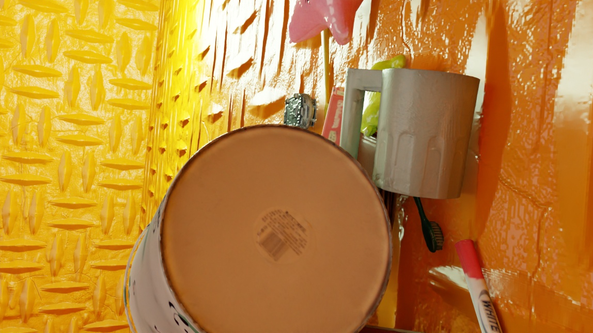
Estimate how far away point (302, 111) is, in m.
0.698
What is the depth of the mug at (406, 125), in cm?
42.6
